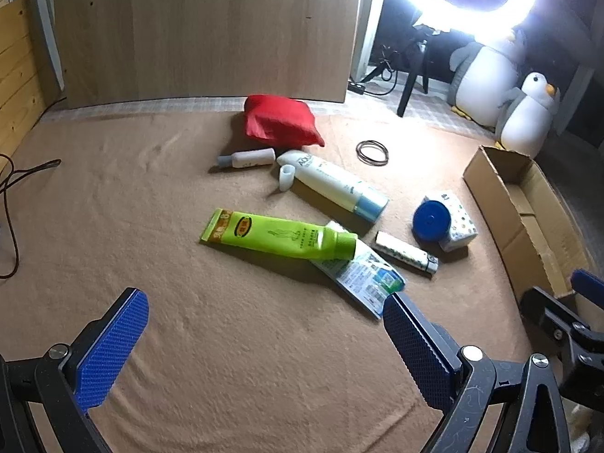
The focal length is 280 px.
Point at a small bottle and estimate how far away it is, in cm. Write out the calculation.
Position in the image: (266, 156)
Edge pixels: (217, 162), (275, 155)
Span in pixels = √((275 - 217)² + (162 - 155)²) = 58 px
True span ≈ 7.3 cm
Distance = focal length × true span / span in pixels = 280 × 7.3 / 58 = 35.2 cm
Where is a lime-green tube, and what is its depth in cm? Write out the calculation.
Position in the image: (258, 233)
Edge pixels: (208, 224), (355, 250)
Span in pixels = √((355 - 208)² + (250 - 224)²) = 149 px
True span ≈ 15.4 cm
Distance = focal length × true span / span in pixels = 280 × 15.4 / 149 = 28.9 cm
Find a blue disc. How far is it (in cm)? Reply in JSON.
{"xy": [432, 218], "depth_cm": 29.2}
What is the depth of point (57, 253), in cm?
26.5
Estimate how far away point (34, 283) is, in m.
0.236
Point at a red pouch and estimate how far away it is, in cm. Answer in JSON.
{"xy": [281, 122], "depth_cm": 35.4}
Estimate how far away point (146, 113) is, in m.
0.434
